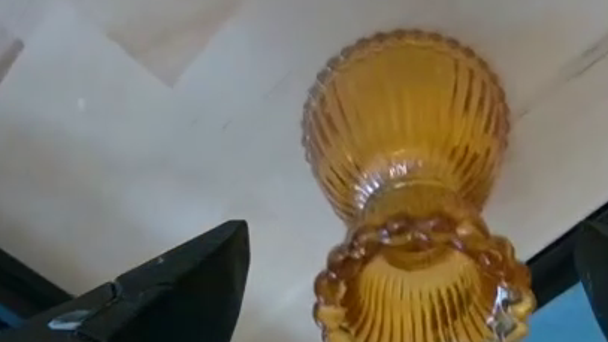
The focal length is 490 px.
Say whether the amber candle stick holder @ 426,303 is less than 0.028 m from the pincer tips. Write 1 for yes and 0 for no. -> 1
